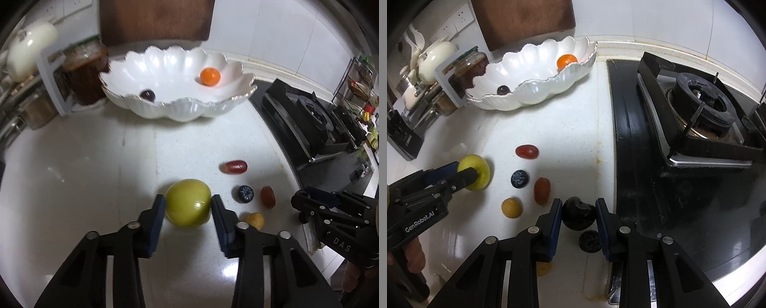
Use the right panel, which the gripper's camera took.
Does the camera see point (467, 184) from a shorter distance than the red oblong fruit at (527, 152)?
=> Yes.
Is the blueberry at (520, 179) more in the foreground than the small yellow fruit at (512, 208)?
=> No.
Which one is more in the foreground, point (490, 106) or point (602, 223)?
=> point (602, 223)
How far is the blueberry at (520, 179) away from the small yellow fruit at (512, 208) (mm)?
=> 35
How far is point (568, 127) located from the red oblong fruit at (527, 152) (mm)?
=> 66
